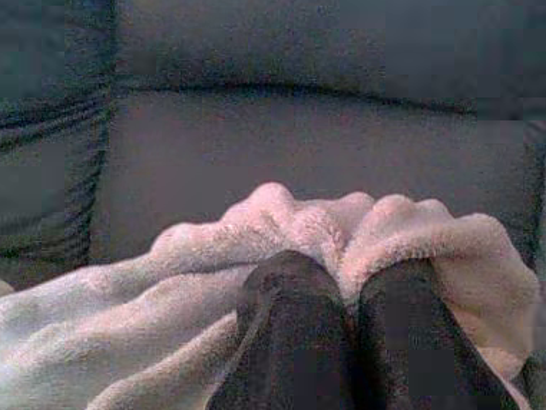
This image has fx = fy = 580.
**Which is more close to camera, the surface at (334, 273) or the surface at (459, 93)?**
surface at (334, 273)

**Camera-to-surface at (532, 122) range, in inches?**
23.9

**Estimate how far from the lens the surface at (493, 241) is. In inches, please.**
4.1

**Give me the range from the camera to the surface at (424, 374). In inches, please.**
2.5

**What's the range from the camera to the surface at (73, 146), in inches?**
29.4

**Give me the range from the camera to the surface at (291, 387). In inches, please.**
2.4

